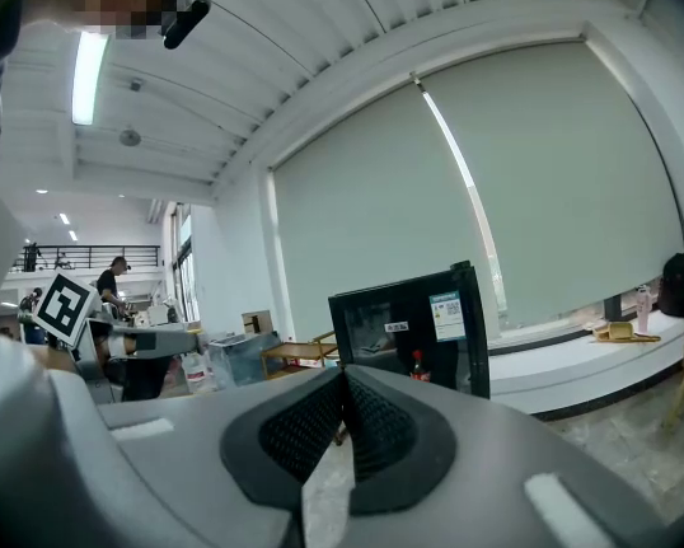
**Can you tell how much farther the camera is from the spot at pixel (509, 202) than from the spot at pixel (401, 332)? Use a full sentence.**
The range offset of the spot at pixel (509, 202) beyond the spot at pixel (401, 332) is 452 mm.

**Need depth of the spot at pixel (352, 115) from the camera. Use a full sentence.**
The distance between the lens and the spot at pixel (352, 115) is 1429 mm.

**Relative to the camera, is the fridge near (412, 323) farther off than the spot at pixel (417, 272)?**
nope

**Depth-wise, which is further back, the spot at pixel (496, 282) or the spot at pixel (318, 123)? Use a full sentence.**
Measured from the camera, the farther of the spot at pixel (496, 282) and the spot at pixel (318, 123) is the spot at pixel (318, 123).

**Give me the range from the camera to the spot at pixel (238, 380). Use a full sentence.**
Relative to the camera, the spot at pixel (238, 380) sits at a depth of 1251 mm.

